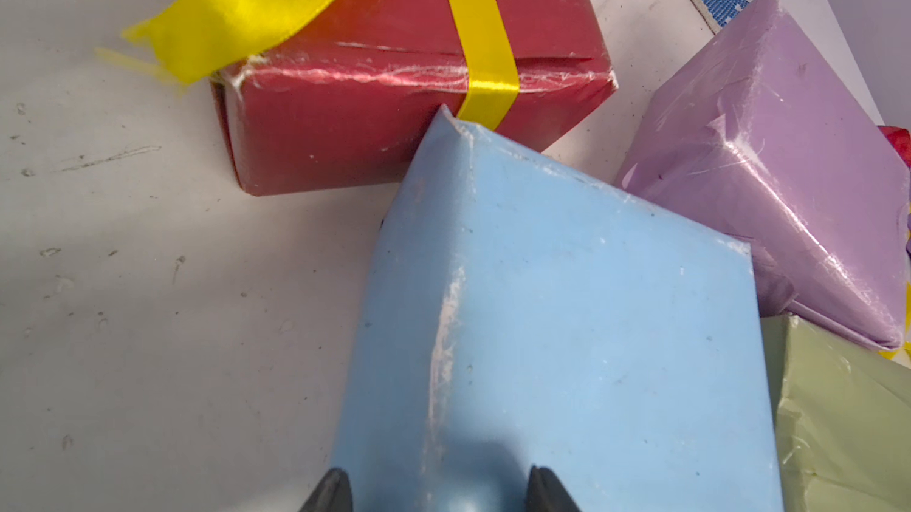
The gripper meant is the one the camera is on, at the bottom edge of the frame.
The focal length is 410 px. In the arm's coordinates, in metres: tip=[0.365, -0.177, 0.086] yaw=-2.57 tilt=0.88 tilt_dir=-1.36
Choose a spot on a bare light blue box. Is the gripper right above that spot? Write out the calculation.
Bare light blue box: at (553, 343)
Where the gripper would land: (444, 492)
Gap right in the picture ~ 0.027 m
Gap up in the picture ~ 0.033 m
Picture right, in the arm's axes = (cos(yaw), sin(yaw)) = (cos(-2.57), sin(-2.57)) = (-0.841, -0.541)
Picture up, in the arm's axes = (-sin(yaw), cos(yaw)) = (0.541, -0.841)
Move = gap right * picture right + gap up * picture up = 0.027 * (-0.841, -0.541) + 0.033 * (0.541, -0.841) = (-0.005, -0.042) m
Target = tip + move = (0.365, -0.177) + (-0.005, -0.042) = (0.360, -0.219) m
Length of the move = sqrt((-0.005)**2 + (-0.042)**2) = 0.042 m
Lined up (within 0.02 m)? 0.042 >= 0.02, so no
